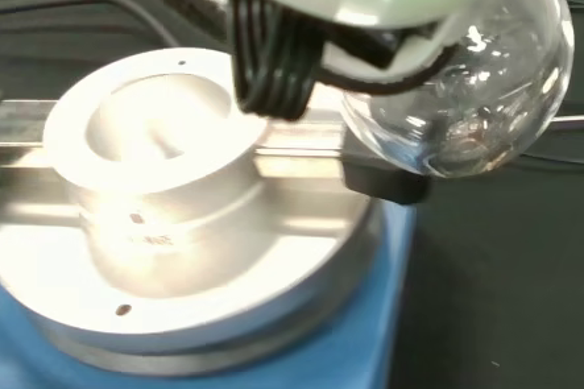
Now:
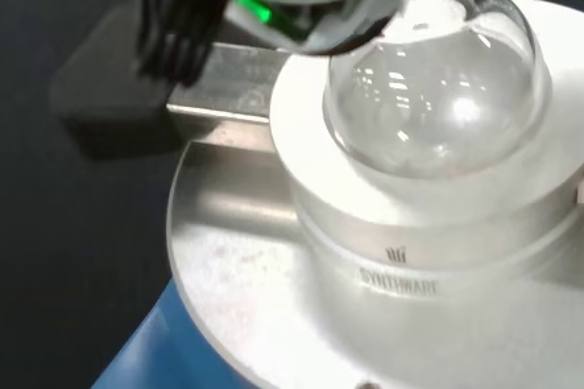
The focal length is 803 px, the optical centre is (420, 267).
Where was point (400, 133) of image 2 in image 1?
[132, 140]
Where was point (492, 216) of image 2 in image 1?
[195, 184]
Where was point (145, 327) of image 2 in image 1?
out of view
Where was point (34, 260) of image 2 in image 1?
out of view
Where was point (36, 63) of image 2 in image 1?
out of view
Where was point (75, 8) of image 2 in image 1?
out of view
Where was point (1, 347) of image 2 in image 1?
out of view
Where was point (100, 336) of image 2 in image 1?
out of view
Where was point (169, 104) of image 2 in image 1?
out of view
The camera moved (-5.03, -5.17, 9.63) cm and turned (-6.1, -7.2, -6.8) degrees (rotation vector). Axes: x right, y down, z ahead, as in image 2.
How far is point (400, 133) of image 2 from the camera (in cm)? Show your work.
Same point in image 1: (132, 140)
Lens distortion: small
Corrected for the turn = (132, 140) rotated by (6.1, 7.2, 6.8) degrees = (257, 29)
Parallax in x = 257 - 400 = -143 px
Pixels from centre = 257 - 420 = -163 px
Depth = (focal length · move right - pixels from centre · move ahead) / parallax = (803 · (-5.03) - (-163) · 9.63) / (-143) = (-4039.09 - (-1569.69)) / (-143) = -2469.4 / (-143) = 17.3 cm
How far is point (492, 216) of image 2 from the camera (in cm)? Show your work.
Same point in image 1: (195, 184)
Lens distortion: small
Corrected for the turn = (195, 184) rotated by (6.1, 7.2, 6.8) degrees = (314, 80)
Parallax in x = 314 - 492 = -178 px
Pixels from centre = 314 - 420 = -106 px
Depth = (focal length · move right - pixels from centre · move ahead) / parallax = (803 · (-5.03) - (-106) · 9.63) / (-178) = (-4039.09 - (-1020.78)) / (-178) = -3018.31 / (-178) = 17.0 cm
